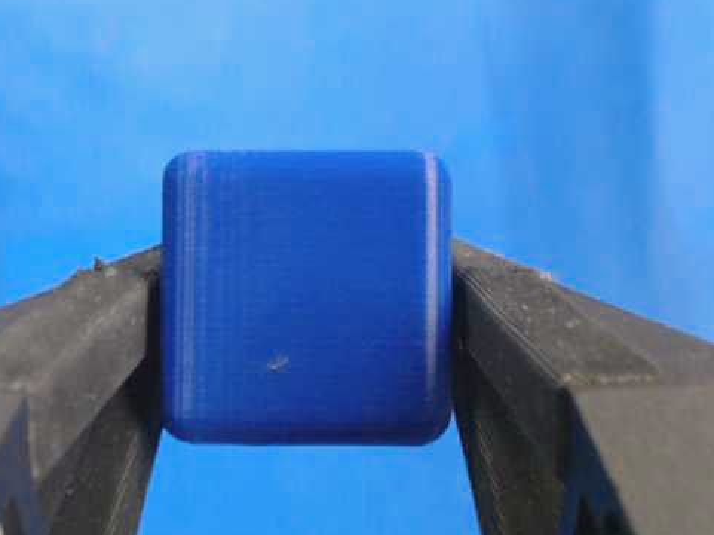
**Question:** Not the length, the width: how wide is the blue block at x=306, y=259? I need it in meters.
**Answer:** 0.042 m.

